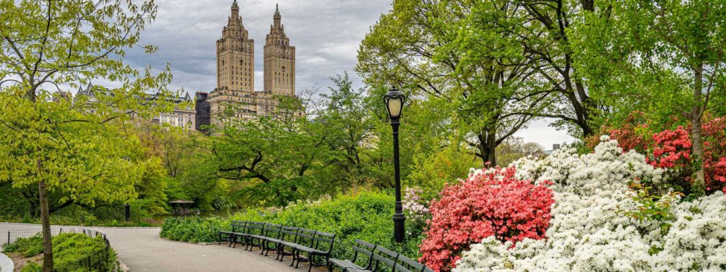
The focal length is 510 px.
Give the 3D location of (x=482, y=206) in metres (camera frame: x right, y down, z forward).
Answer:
(1.79, 1.06, 7.58)

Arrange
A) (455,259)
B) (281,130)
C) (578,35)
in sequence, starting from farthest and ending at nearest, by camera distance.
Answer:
(281,130) → (578,35) → (455,259)

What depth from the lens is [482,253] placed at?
6.62 meters

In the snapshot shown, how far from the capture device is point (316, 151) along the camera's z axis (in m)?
27.1

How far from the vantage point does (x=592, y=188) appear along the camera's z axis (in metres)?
8.17

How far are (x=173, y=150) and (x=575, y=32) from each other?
42.4m

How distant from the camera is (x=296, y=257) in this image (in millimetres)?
11211

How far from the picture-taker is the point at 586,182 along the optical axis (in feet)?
27.5

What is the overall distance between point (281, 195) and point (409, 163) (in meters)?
7.00

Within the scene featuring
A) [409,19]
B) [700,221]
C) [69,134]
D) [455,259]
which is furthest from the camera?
[409,19]

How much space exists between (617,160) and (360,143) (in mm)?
23340

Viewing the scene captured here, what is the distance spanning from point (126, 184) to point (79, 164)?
36.7 inches

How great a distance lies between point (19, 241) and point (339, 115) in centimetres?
1663

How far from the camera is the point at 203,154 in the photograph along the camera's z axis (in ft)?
94.9

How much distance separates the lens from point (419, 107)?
25641 millimetres

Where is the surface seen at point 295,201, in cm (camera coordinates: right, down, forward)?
(-339, 332, 2547)

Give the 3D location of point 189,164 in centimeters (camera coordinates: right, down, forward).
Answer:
(-1176, 192, 3422)

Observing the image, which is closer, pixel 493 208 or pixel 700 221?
pixel 700 221

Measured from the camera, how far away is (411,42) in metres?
23.5

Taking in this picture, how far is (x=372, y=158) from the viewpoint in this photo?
88.6ft

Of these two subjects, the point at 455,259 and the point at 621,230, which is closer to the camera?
the point at 621,230

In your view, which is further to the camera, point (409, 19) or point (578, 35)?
point (409, 19)

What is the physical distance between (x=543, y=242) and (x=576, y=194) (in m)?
1.95
